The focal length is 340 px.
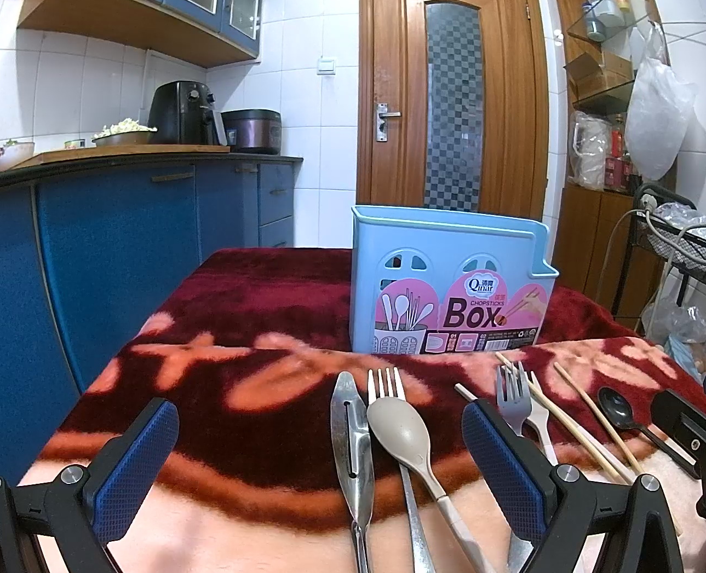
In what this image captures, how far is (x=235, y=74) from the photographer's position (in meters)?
1.370

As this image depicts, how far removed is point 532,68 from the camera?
1.138 meters

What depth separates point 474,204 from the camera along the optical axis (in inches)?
56.16

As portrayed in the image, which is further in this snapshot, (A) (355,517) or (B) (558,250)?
(B) (558,250)

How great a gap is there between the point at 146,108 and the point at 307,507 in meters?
1.487

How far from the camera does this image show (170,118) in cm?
90.9

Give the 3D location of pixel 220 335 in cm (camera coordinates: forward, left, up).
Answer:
(30.3, 12.6, -4.6)

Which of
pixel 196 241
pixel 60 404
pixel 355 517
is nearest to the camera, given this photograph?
pixel 355 517

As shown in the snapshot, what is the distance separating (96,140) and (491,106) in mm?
1500

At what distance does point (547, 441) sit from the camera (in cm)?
15.7

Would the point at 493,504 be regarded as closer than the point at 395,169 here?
Yes

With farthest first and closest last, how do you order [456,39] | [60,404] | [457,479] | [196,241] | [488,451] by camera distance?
[456,39], [196,241], [60,404], [457,479], [488,451]

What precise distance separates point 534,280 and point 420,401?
0.152 m

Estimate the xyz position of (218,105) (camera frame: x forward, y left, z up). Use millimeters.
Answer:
(1435, 653, 925)

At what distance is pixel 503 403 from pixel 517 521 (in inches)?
6.10

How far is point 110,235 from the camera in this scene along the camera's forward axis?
1.709 ft

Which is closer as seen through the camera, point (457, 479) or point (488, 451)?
point (488, 451)

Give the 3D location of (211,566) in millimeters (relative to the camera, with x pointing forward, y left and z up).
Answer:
(93, 55, -114)

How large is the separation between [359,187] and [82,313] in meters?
1.242

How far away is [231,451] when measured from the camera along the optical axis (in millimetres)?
159

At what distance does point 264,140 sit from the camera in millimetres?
1269

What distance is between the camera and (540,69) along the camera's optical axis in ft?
3.711

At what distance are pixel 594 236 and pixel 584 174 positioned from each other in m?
0.288
